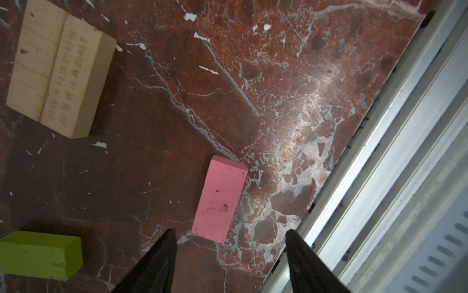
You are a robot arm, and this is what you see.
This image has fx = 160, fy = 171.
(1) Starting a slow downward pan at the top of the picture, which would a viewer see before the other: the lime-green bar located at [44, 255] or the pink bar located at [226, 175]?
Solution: The pink bar.
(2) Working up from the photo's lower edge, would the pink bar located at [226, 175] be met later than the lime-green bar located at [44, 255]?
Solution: Yes.
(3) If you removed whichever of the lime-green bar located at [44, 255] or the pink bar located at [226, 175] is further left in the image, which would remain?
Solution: The pink bar.
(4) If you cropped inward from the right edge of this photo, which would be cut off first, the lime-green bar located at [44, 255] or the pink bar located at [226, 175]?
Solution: The pink bar.
